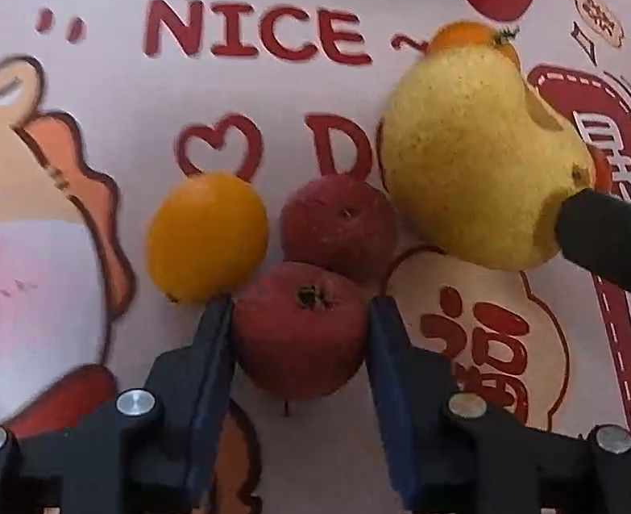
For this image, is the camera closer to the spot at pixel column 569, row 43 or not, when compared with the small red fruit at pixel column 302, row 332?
Nope.
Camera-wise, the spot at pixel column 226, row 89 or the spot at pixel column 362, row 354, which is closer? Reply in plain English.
In the depth comparison of the spot at pixel column 226, row 89 and the spot at pixel column 362, row 354, the closer one is the spot at pixel column 362, row 354.
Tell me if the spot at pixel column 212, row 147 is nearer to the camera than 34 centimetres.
Yep.
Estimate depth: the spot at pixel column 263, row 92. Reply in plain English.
Looking through the camera, the spot at pixel column 263, row 92 is about 17.1 centimetres away.
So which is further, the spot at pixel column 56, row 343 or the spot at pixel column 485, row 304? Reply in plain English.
Out of the spot at pixel column 56, row 343 and the spot at pixel column 485, row 304, the one further from the camera is the spot at pixel column 485, row 304.
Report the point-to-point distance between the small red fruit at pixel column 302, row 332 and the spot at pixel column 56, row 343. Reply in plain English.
The straight-line distance between the small red fruit at pixel column 302, row 332 and the spot at pixel column 56, row 343 is 7.2 centimetres.
